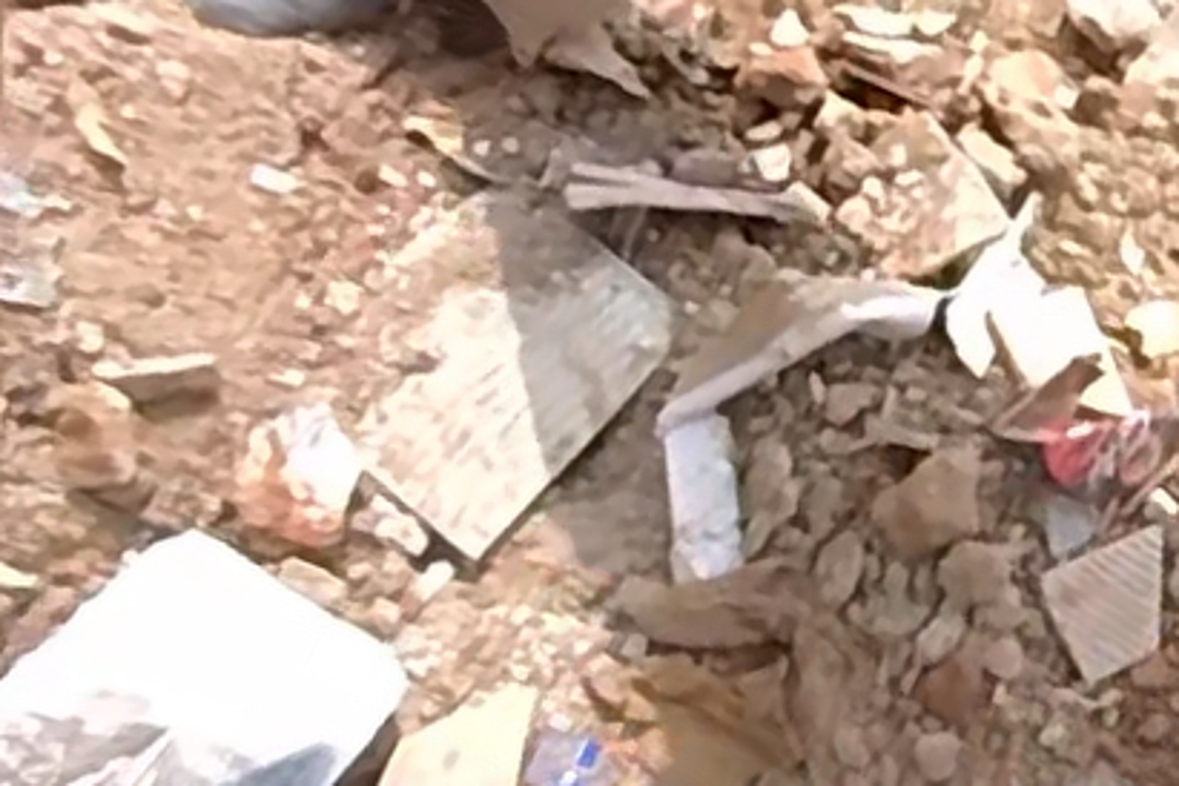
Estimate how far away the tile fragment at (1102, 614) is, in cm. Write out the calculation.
Opposite edges: (1100, 543), (1100, 684)
True span: about 7.9 cm
Span in the image = 684 - 543 = 141 px
Focal length: about 1700 px
Depth = focal length * true span / span in the image = 1700 * 7.9 / 141 = 95.2 cm
